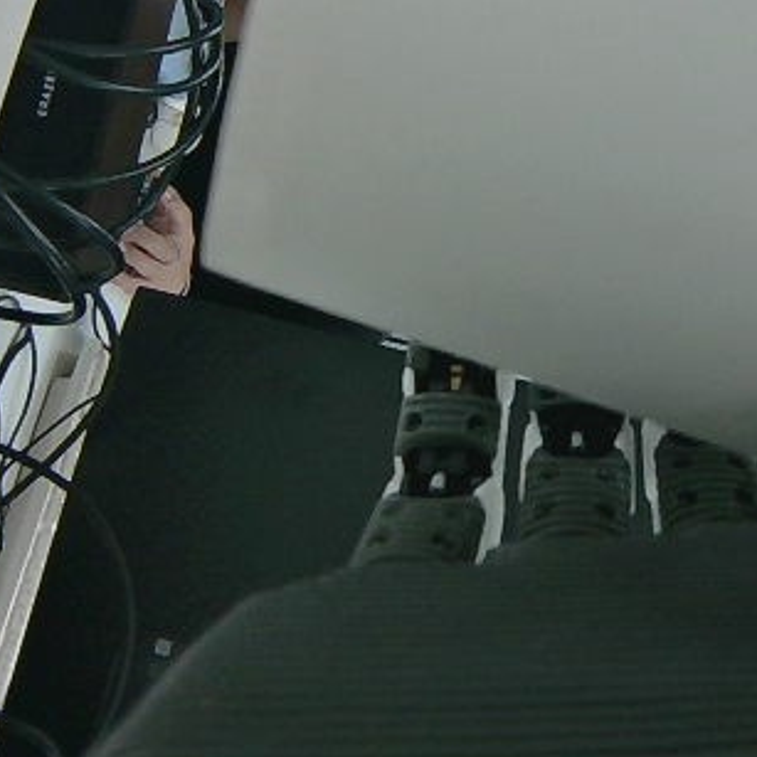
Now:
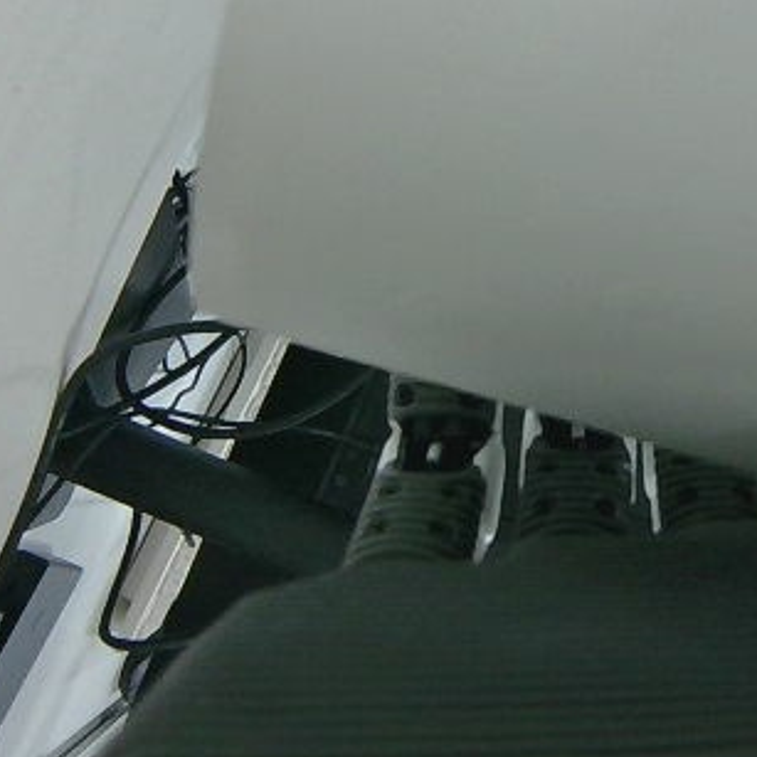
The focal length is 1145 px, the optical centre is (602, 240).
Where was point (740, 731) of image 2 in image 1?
on the gripper
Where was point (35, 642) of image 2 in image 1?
out of view
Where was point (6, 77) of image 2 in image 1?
out of view
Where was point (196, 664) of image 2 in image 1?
on the gripper
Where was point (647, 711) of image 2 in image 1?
on the gripper
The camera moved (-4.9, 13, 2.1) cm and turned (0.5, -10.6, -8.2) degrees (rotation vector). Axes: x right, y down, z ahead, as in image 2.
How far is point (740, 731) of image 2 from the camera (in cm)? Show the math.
Same point in image 1: it moves with the camera, so can't triangulate
Depth by eye ≈ 7.9 cm
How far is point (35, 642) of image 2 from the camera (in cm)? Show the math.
Same point in image 1: out of view, so can't triangulate
Depth by eye ≈ 65.6 cm
